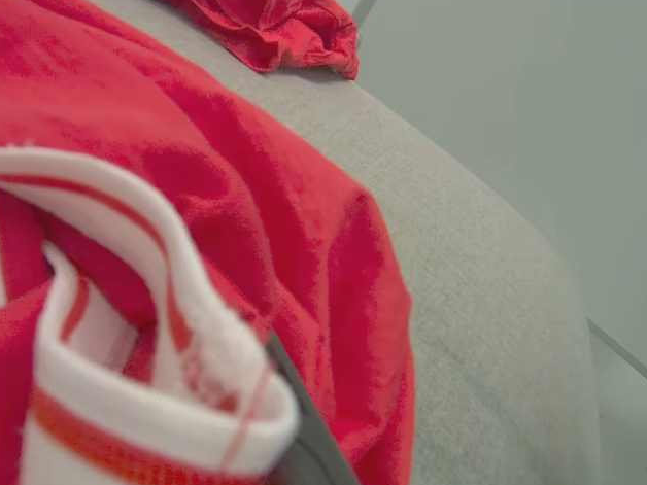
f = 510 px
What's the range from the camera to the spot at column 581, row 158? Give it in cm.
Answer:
95.8 centimetres, roughly.
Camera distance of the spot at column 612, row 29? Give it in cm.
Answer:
Estimated at 91.9 centimetres.
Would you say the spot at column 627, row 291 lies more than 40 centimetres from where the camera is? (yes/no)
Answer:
Yes
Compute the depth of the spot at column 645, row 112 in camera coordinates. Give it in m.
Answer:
It's about 0.935 metres away.
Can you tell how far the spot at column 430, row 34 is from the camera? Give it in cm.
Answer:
99.2 centimetres from the camera.
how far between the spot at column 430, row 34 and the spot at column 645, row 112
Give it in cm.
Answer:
Roughly 37.1 centimetres.
